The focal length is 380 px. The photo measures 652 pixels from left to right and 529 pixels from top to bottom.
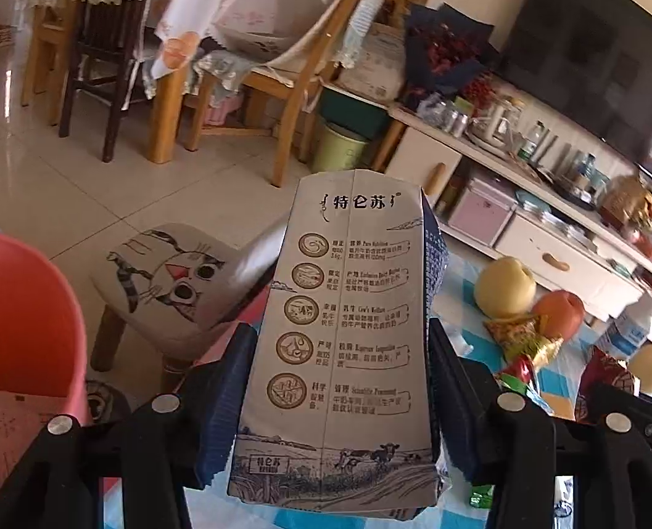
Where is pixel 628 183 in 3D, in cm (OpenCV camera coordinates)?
(145.2, -35.8, 135.3)

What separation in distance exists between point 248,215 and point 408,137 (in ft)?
2.278

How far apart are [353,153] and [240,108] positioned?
737mm

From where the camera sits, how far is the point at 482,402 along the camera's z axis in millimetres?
80

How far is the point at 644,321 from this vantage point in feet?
1.208

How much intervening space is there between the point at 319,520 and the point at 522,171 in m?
1.514

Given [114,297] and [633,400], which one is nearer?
[633,400]

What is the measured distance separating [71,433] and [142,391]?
709mm

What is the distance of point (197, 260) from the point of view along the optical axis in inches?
24.65

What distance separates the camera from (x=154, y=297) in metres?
0.528

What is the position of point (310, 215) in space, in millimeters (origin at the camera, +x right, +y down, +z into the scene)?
(-6, -19, 146)

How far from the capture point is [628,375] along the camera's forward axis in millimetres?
131

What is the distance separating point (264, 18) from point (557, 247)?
4.875 feet

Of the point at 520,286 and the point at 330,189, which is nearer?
the point at 330,189

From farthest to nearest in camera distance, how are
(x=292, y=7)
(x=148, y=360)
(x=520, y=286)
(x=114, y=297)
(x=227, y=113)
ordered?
(x=227, y=113) → (x=292, y=7) → (x=148, y=360) → (x=114, y=297) → (x=520, y=286)

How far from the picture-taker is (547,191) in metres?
1.333

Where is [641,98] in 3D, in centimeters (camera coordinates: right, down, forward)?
(143.8, -72.3, 114.0)

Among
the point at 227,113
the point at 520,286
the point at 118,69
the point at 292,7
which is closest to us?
the point at 520,286

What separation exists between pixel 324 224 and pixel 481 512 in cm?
25.6

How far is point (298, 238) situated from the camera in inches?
5.44

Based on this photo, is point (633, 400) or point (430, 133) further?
point (430, 133)

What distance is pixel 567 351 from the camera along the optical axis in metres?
0.444

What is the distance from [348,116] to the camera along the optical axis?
153.1 centimetres
